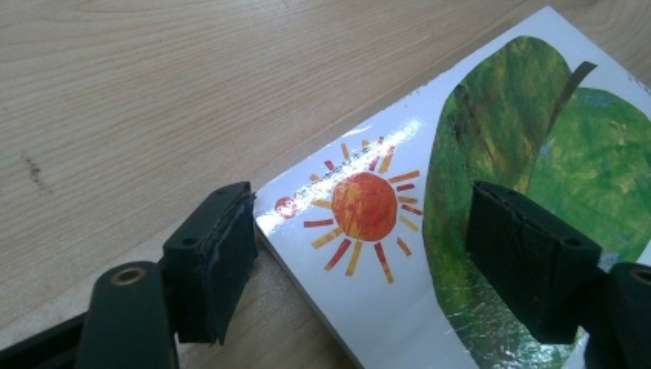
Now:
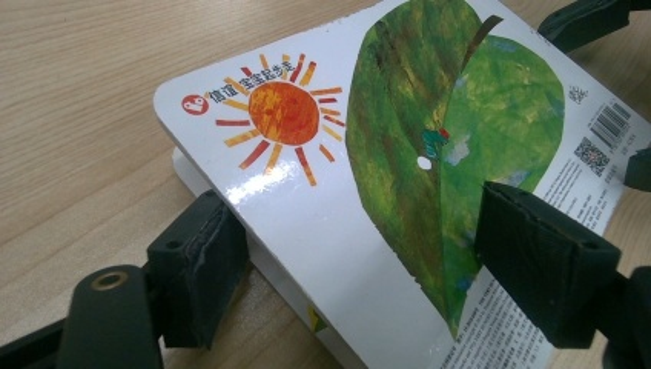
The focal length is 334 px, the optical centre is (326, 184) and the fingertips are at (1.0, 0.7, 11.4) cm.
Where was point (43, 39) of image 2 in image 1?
[141, 59]
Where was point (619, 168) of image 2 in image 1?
out of view
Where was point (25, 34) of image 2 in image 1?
[126, 55]
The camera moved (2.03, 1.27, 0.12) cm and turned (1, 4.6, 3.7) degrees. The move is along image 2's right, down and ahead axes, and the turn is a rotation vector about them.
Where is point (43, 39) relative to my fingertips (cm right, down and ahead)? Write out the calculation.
In image 1: (141, 59)
Lens distortion: small
Corrected for the turn = (141, 59) rotated by (-1, -4.6, -3.7) degrees = (98, 73)
Disparity in x = 98 - 43 = 55 px
Pixels from centre = 98 - 326 = -228 px
Depth = (focal length * move right - pixels from centre * move ahead) / disparity = (334 * 2.03 - (-228) * 0.12) / 55 = (678.02 - (-27.36)) / 55 = 705.38 / 55 = 12.8 cm
Right of the camera = (x - centre x) * depth / focal length = (43 - 326) * 12.8 / 334 = -10.8 cm
Down from the camera = (y - centre y) * depth / focal length = (39 - 184) * 12.8 / 334 = -5.6 cm
Offset = (right, down, depth) - fingertips = (-10.8, -5.6, 12.8) - (1.0, 0.7, 11.4) = (-11.8, -6.3, 1.4) cm
Between the fingers? no
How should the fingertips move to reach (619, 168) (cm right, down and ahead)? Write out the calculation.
In image 1: out of view, so can't triangulate
Estimated depth ≈ 15.0 cm
Right of the camera = (x - centre x) * depth / focal length = (619 - 326) * 15.0 / 334 = 13.2 cm
Down from the camera = (y - centre y) * depth / focal length = (168 - 184) * 15.0 / 334 = -0.7 cm
Offset = (right, down, depth) - fingertips = (13.2, -0.7, 15.0) - (1.0, 0.7, 11.4) = (12.2, -1.4, 3.6) cm
Between the fingers? no
